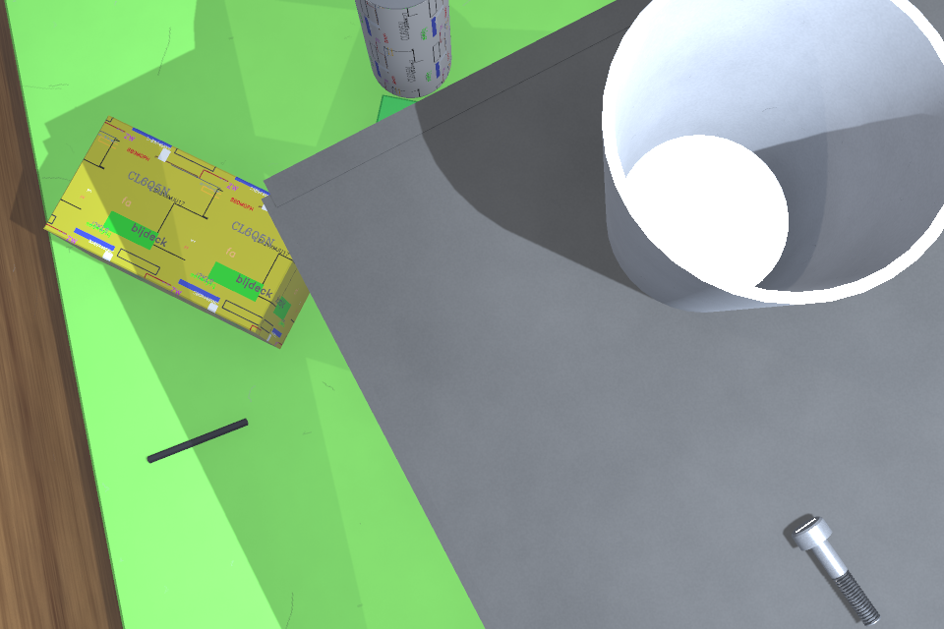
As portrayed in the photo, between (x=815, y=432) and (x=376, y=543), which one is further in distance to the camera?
(x=376, y=543)

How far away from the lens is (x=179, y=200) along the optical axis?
56.4 cm

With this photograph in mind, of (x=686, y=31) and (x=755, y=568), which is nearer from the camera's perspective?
(x=686, y=31)

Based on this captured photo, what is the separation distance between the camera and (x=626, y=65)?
251 millimetres

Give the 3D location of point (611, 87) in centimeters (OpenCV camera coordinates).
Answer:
(3.4, -5.6, 24.5)

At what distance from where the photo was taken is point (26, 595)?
1.761 feet

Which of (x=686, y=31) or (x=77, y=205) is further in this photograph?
(x=77, y=205)

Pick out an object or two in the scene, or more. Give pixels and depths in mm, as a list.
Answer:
- cup (773,149): 328 mm
- bolt (834,566): 310 mm

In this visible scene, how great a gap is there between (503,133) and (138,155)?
30.4 centimetres

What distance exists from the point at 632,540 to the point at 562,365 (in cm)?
6.1

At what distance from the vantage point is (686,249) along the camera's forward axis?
1.087 feet

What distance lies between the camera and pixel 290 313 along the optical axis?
60.8 cm

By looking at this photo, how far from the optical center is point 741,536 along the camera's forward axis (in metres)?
0.320

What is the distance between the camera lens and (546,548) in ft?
1.049

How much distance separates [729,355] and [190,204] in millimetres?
347

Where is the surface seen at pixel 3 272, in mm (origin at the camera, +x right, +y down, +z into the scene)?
(-288, -26, 611)

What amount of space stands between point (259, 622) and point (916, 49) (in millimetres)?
493

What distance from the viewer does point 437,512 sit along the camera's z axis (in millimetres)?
322
